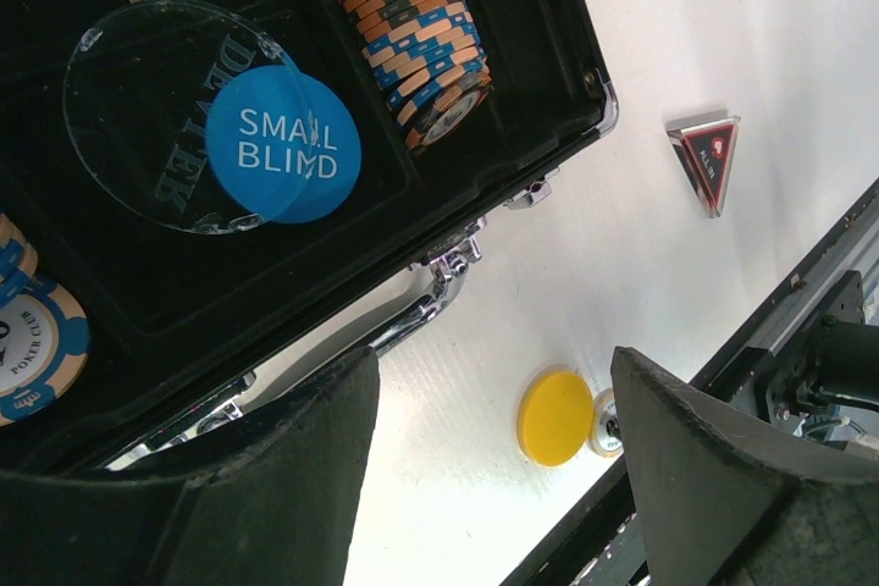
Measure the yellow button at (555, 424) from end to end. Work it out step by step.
Actual size ≈ 5.0 cm
Edge pixels: (555, 372), (555, 465)
Size in pixels = 465 - 372 = 93 px
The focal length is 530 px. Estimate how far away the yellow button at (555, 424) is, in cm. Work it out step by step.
Distance from the camera = focal length · actual size / size in pixels = 530 · 5.0 / 93 = 28.5 cm
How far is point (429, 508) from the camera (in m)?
0.235
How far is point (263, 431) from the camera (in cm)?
8.6
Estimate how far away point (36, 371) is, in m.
0.125
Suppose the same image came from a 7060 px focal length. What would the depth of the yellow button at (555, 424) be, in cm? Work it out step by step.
Distance from the camera = focal length · actual size / size in pixels = 7060 · 5.0 / 93 = 379.6 cm
